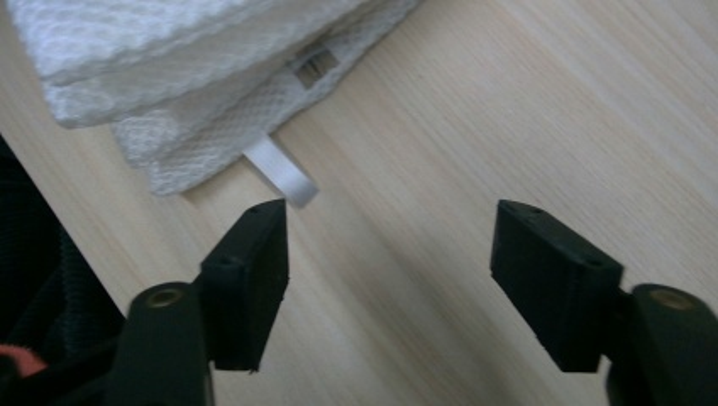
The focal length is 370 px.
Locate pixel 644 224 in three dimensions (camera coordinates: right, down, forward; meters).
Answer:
(0.100, 0.008, 0.128)

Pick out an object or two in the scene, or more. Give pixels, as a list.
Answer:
- towel [170,58]

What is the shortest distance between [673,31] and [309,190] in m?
0.146

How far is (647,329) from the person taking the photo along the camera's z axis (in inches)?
2.29

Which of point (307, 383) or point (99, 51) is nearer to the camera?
point (99, 51)

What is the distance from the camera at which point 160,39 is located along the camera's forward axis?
0.102m

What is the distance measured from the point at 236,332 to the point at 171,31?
85mm

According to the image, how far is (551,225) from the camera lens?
0.269ft

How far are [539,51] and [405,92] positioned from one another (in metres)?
0.052

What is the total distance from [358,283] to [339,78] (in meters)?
0.080

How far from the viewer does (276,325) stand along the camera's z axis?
139mm

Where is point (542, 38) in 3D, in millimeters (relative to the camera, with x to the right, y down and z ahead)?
(70, -62, 138)

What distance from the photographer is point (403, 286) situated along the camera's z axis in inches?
5.33

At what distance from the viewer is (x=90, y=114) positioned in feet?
0.343

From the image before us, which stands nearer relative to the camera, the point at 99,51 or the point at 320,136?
the point at 99,51

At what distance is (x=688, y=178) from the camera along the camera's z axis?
5.02 inches

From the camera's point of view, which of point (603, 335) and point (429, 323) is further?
point (429, 323)

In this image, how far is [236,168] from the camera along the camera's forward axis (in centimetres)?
14.8
